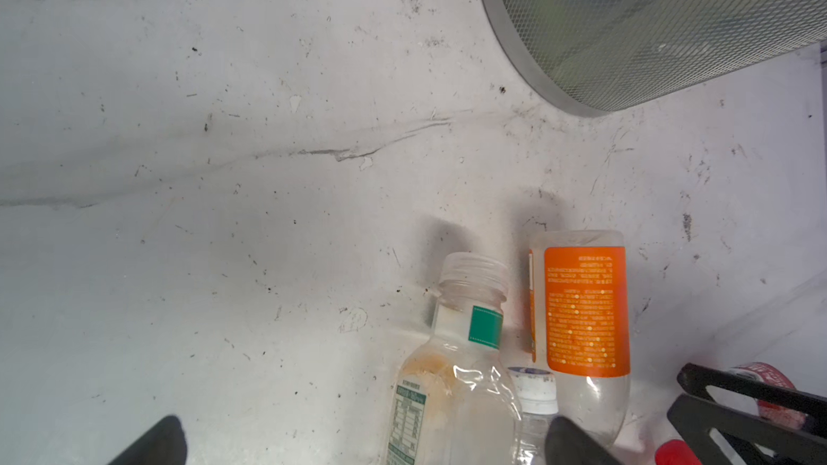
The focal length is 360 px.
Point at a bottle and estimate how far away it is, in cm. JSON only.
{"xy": [450, 453], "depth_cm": 17.6}
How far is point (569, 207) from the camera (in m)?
0.305
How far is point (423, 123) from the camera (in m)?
0.254
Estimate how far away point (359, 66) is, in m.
0.240
